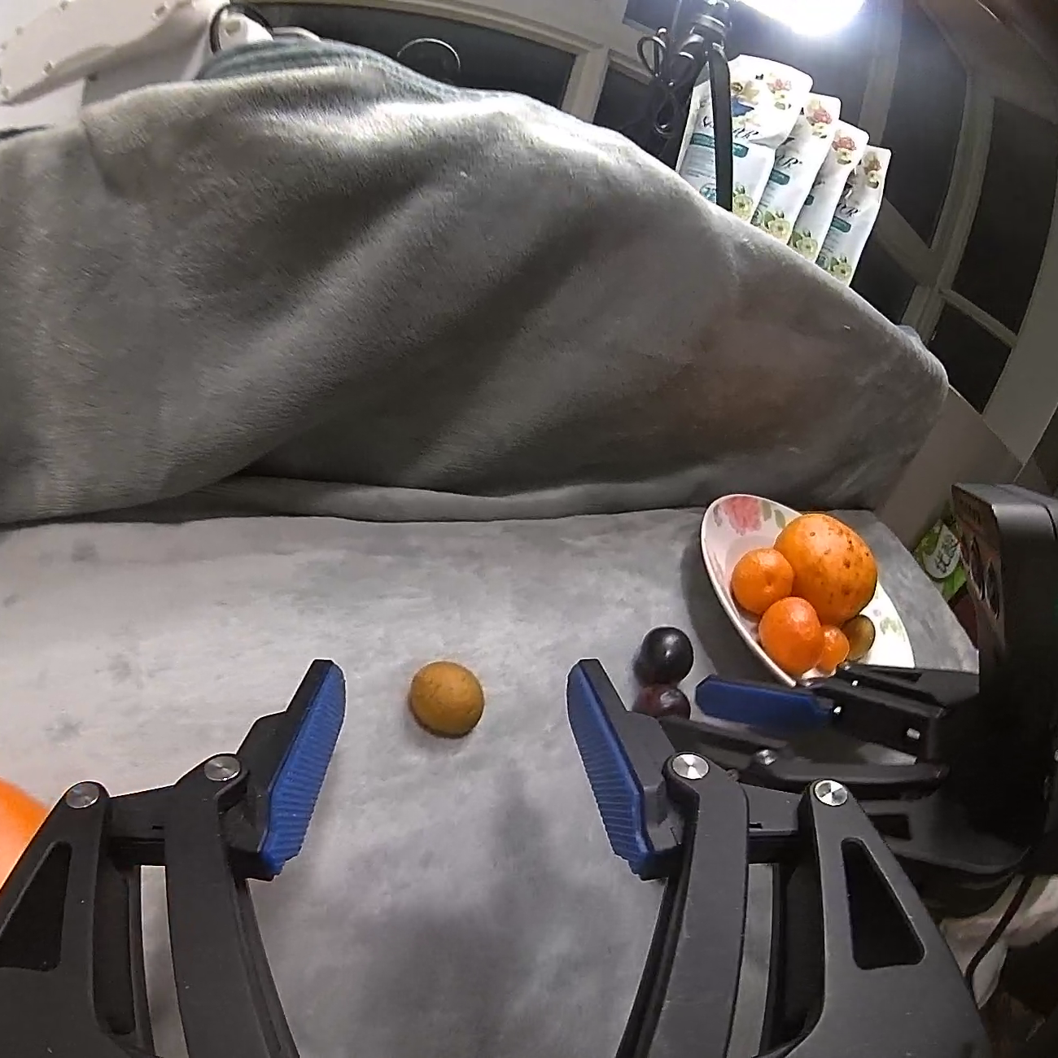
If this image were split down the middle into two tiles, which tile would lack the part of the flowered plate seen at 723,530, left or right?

Left

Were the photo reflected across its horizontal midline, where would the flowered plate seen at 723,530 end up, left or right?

Right

